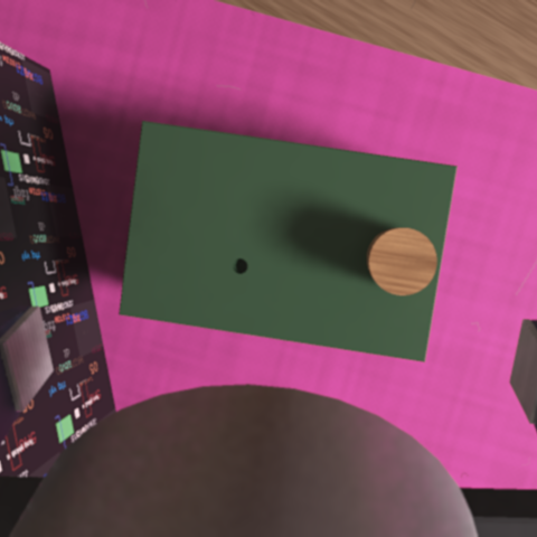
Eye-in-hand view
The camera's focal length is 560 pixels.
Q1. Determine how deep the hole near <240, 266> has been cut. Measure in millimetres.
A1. Approximately 6 millimetres

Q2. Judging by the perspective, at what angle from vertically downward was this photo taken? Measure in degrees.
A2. Approximately 9°

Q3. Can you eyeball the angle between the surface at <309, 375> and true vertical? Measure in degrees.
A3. Approximately 90°

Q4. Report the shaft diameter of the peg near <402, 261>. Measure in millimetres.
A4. Approximately 22 millimetres

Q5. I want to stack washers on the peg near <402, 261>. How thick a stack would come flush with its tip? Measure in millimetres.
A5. Approximately 20 millimetres

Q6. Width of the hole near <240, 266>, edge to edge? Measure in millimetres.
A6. Approximately 6 millimetres

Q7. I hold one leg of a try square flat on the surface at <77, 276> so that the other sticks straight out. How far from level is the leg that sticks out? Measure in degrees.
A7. Approximately 0°

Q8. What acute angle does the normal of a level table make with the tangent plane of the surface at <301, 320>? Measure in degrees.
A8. Approximately 90°

